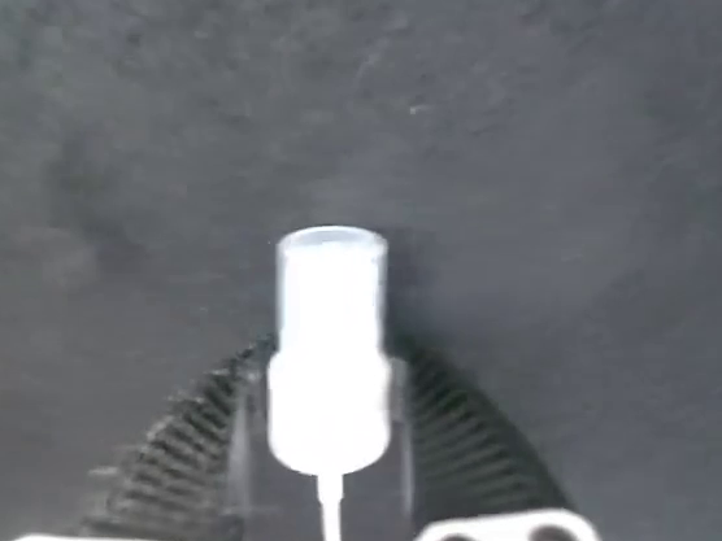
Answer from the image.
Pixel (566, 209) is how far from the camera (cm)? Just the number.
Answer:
10.5
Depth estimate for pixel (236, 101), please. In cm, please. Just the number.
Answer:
9.4
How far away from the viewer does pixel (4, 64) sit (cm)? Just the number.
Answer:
9.0
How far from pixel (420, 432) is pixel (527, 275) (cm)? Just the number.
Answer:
3.5
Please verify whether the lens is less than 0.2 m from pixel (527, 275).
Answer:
yes
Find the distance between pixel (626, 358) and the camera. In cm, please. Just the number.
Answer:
12.0
